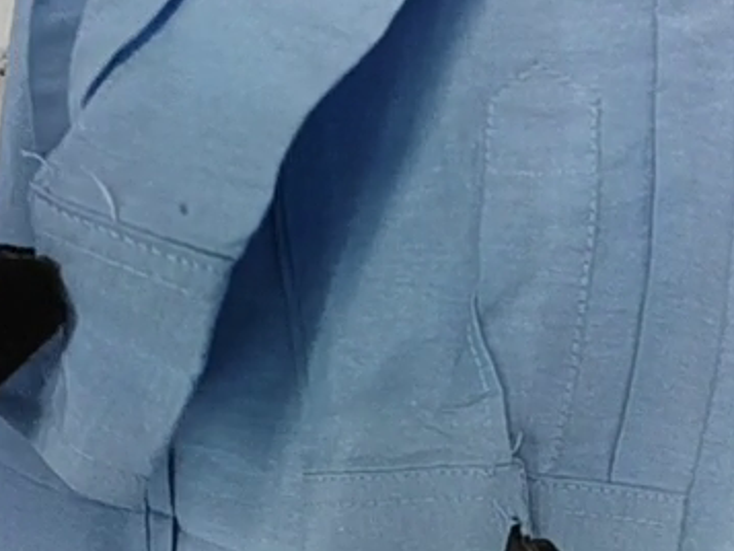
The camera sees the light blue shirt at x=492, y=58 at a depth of 17.8 cm.
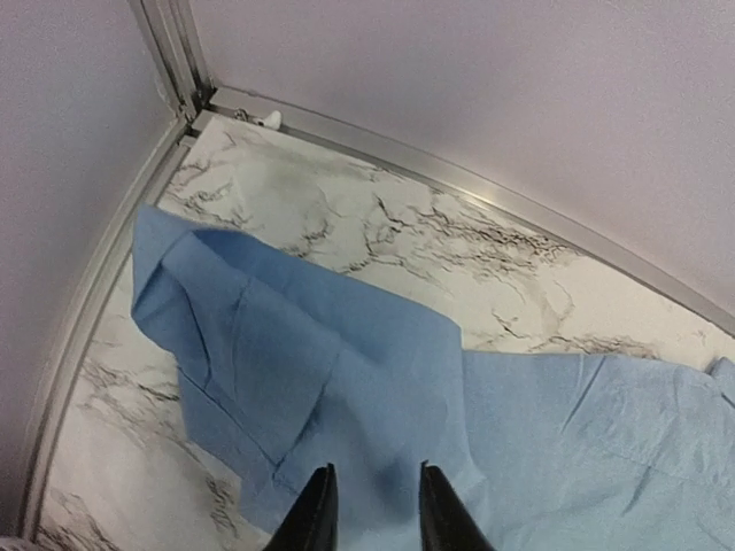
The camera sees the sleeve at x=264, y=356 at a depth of 18.2 cm.
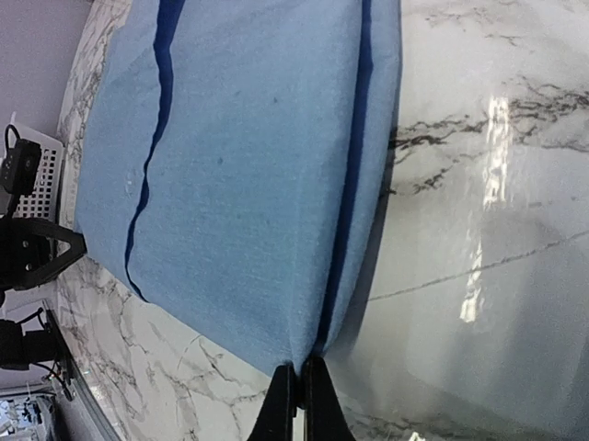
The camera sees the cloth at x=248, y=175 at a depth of 12.9 cm.
